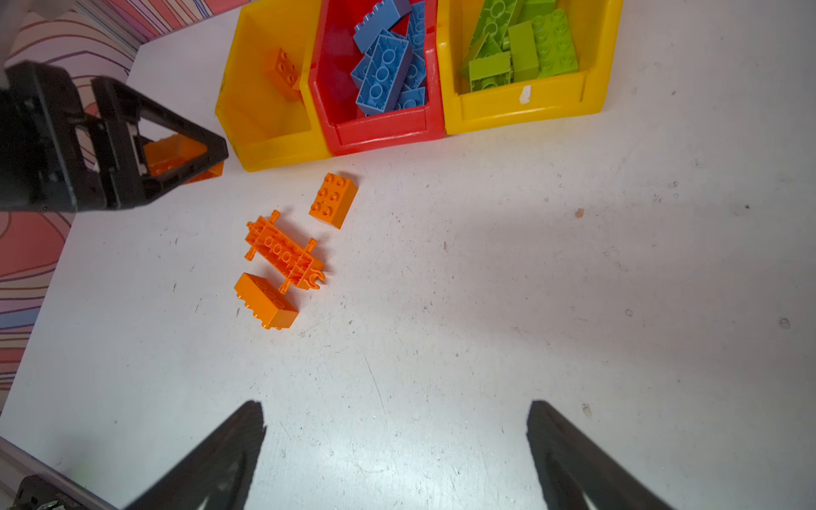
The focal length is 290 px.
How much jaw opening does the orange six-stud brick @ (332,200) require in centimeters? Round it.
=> Approximately 4 cm.
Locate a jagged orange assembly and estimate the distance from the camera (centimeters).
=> (285,252), 30 cm
